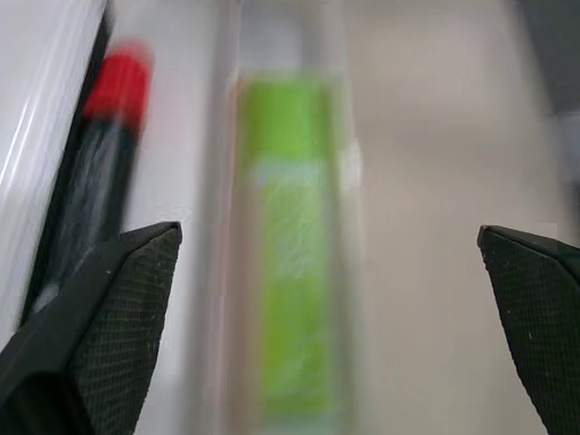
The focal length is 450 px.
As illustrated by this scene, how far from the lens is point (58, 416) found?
0.193 feet

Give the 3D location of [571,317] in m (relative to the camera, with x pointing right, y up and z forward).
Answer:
(0.044, -0.016, 0.069)

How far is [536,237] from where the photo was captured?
8.7cm

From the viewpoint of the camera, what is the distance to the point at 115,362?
0.223ft

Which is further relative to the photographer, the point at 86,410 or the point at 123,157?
the point at 123,157

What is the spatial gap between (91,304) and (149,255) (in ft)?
0.07

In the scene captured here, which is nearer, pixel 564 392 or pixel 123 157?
pixel 564 392

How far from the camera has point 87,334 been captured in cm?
6.2

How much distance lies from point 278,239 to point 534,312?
0.272 feet

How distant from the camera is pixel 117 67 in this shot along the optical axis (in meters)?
0.16

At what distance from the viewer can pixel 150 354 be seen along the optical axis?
0.279 ft

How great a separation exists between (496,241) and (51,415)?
0.282ft

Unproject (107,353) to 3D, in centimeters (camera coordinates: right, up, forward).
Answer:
(-2.6, -2.0, 6.6)

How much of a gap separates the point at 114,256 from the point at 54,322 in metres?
0.01

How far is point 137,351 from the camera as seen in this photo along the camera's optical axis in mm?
77

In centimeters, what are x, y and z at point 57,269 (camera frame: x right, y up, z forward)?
(-6.4, -1.4, 12.6)

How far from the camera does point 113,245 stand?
0.259 feet

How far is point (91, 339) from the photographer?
62 millimetres

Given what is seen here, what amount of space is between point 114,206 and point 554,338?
4.84 inches
